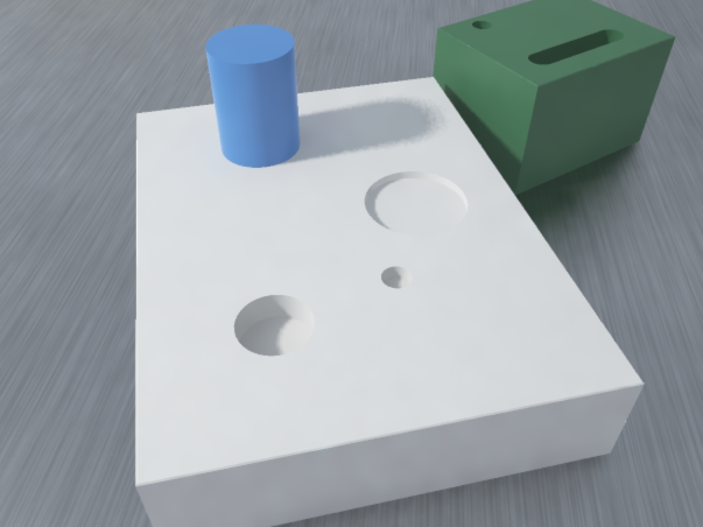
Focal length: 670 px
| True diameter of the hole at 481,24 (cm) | 1.1 |
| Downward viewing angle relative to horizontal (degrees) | 44 |
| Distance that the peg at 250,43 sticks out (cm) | 5.4 |
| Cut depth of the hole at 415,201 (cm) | 0.4 |
